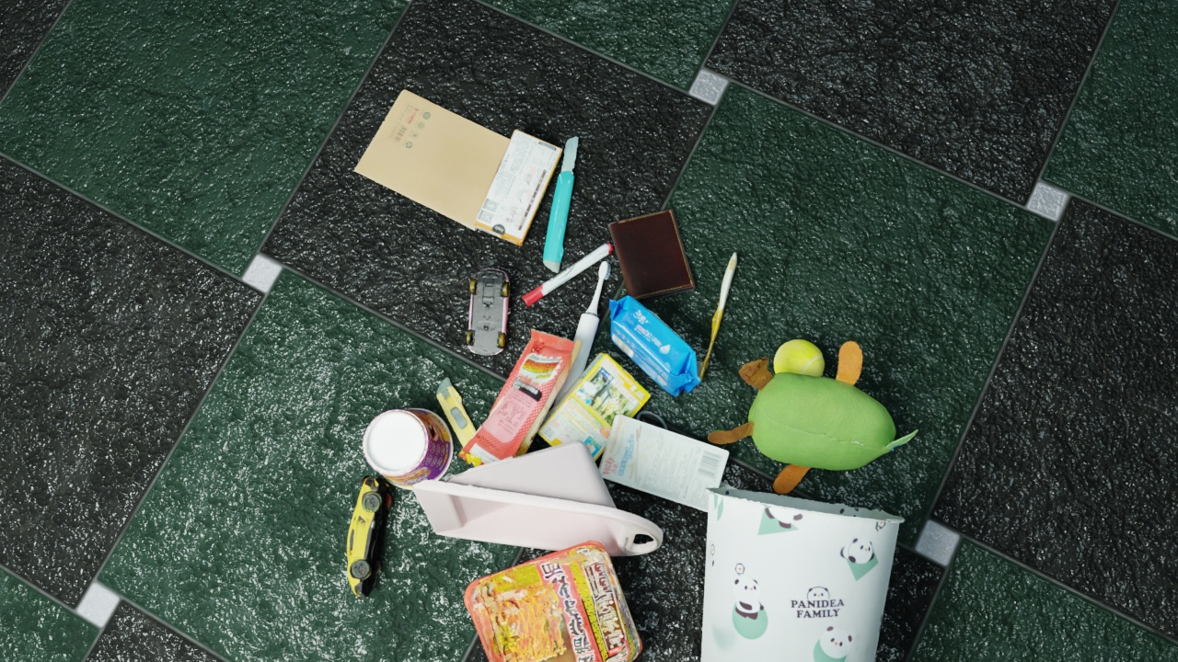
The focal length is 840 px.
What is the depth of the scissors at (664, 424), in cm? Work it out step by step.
Opposite edges: (635, 416), (725, 466)
Physical size across the line of sight: about 13.8 cm
Apparent size = sqrt((725 - 635)^2 + (466 - 416)^2) = 103 px
Distance from the camera = focal length * physical size / apparent size = 840 * 13.8 / 103 = 112.5 cm
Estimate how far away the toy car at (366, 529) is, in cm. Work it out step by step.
Opposite edges: (378, 477), (356, 596)
Physical size across the line of sight: about 15.9 cm
Apparent size = sqrt((378 - 356)^2 + (596 - 477)^2) = 121 px
Distance from the camera = focal length * physical size / apparent size = 840 * 15.9 / 121 = 110.4 cm
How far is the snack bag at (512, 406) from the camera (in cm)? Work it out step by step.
Opposite edges: (554, 335), (476, 466)
Physical size across the line of sight: about 20.1 cm
Apparent size = sqrt((554 - 476)^2 + (466 - 335)^2) = 152 px
Distance from the camera = focal length * physical size / apparent size = 840 * 20.1 / 152 = 111.1 cm
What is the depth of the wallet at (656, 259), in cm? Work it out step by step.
Opposite edges: (639, 216), (663, 295)
Physical size across the line of sight: about 11.6 cm
Apparent size = sqrt((663 - 639)^2 + (295 - 216)^2) = 83 px
Distance from the camera = focal length * physical size / apparent size = 840 * 11.6 / 83 = 117.4 cm
